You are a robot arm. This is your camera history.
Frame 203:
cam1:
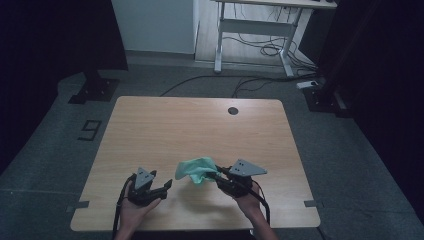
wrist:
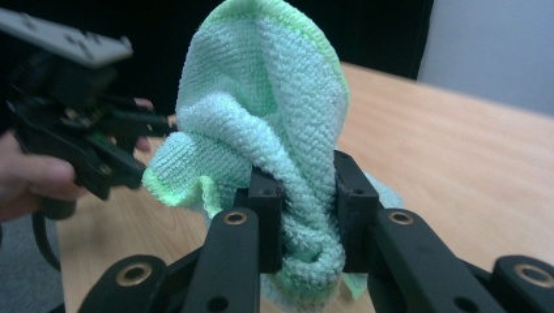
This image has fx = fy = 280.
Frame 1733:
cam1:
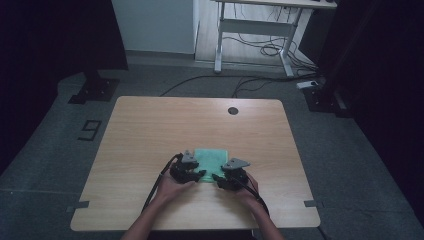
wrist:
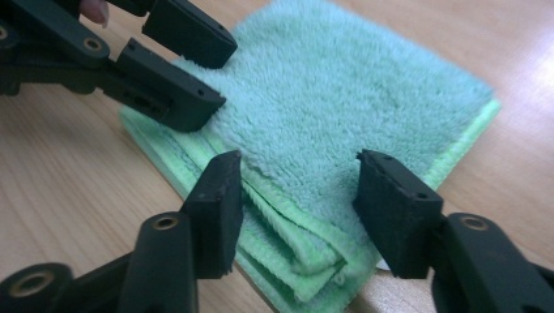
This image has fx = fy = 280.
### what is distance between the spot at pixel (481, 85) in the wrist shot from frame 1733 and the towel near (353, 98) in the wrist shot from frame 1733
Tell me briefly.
roughly 2.3 inches

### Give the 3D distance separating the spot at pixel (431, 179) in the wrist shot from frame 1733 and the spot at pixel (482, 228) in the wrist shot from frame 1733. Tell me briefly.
1.5 inches or so.

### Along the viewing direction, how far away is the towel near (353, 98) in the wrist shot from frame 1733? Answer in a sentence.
It's 4.7 inches away.

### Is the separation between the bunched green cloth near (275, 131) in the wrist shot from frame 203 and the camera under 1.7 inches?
no

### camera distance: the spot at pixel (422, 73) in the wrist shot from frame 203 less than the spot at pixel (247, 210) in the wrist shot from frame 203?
no

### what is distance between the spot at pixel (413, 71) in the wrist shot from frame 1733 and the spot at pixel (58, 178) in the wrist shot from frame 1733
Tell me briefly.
Around 6.5 inches, point to point.

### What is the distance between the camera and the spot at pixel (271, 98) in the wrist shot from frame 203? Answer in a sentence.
It's roughly 3.7 inches from the lens.

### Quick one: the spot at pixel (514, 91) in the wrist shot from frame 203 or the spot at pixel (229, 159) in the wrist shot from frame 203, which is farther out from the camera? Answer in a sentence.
The spot at pixel (514, 91) in the wrist shot from frame 203 is deeper.

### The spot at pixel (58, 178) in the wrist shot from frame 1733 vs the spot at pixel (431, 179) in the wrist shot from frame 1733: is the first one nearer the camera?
no

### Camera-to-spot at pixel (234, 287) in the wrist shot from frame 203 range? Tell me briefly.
Roughly 2.0 inches.

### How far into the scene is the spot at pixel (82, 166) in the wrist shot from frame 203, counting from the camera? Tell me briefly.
About 7.5 inches.

